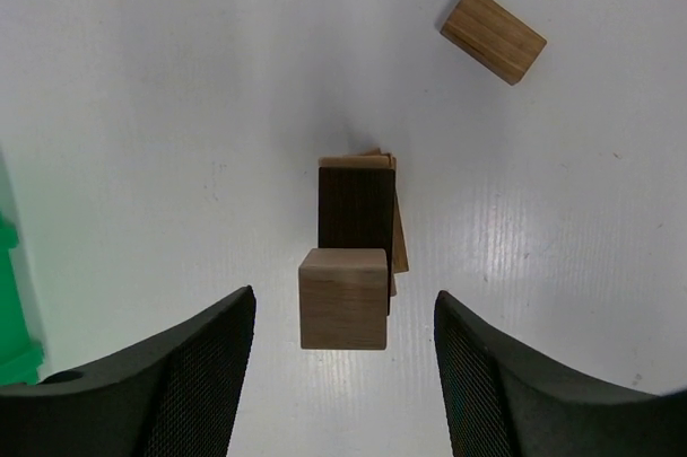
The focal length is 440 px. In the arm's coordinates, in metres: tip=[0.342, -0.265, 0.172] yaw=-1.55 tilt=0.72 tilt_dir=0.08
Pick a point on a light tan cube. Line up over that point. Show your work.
Light tan cube: pixel (342, 281)
Spot straight below the gripper: (342, 297)
Error right in the image: about 0.000 m
Error up in the image: about 0.006 m
Image right, in the arm's axes = (cos(yaw), sin(yaw)) = (cos(-1.55), sin(-1.55)) = (0.021, -1.000)
Image up, in the arm's axes = (-sin(yaw), cos(yaw)) = (1.000, 0.021)
Move = error right * image right + error up * image up = 0.000 * (0.021, -1.000) + 0.006 * (1.000, 0.021) = (0.006, 0.000) m
New position = tip + move = (0.342, -0.265) + (0.006, 0.000) = (0.348, -0.265) m
Distance to move = sqrt(0.006^2 + 0.000^2) = 0.006 m
Lined up to begin with (within 0.02 m)? 0.006 < 0.02, so yes
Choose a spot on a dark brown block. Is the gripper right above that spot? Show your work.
Dark brown block: pixel (480, 27)
Spot straight below the gripper: (342, 297)
Error right in the image: about 0.070 m
Error up in the image: about 0.131 m
Image right, in the arm's axes = (cos(yaw), sin(yaw)) = (cos(-1.55), sin(-1.55)) = (0.021, -1.000)
Image up, in the arm's axes = (-sin(yaw), cos(yaw)) = (1.000, 0.021)
Move = error right * image right + error up * image up = 0.070 * (0.021, -1.000) + 0.131 * (1.000, 0.021) = (0.132, -0.067) m
New position = tip + move = (0.342, -0.265) + (0.132, -0.067) = (0.474, -0.332) m
Distance to move = sqrt(0.132^2 + (-0.067)^2) = 0.148 m
Lined up (within 0.02 m)? 0.148 >= 0.02, so no
